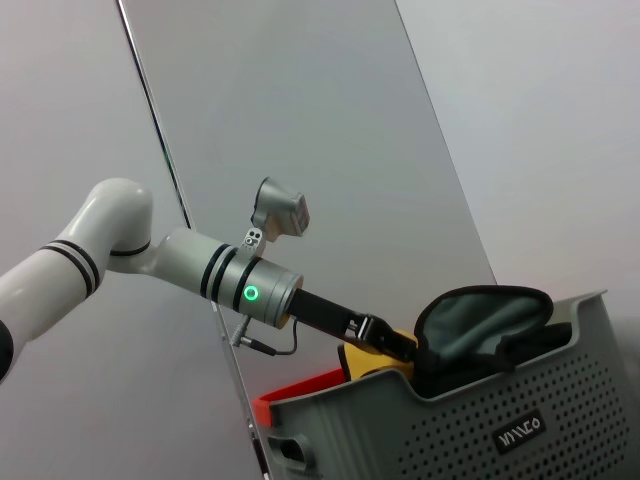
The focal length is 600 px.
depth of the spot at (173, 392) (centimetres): 70.3
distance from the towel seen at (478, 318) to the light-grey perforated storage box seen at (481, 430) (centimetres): 10.6
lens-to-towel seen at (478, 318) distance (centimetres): 58.9
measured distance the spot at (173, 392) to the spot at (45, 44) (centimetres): 44.8
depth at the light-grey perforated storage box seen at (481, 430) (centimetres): 53.5
